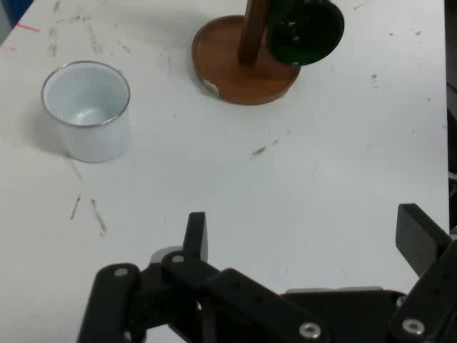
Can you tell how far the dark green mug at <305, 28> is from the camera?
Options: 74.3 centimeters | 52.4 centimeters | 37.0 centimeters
52.4 centimeters
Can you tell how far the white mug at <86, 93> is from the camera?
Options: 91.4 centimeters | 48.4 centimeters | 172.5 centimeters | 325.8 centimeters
48.4 centimeters
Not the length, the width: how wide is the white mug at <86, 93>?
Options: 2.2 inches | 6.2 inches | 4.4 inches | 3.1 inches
3.1 inches
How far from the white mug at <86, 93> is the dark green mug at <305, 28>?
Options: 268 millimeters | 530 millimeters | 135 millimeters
268 millimeters
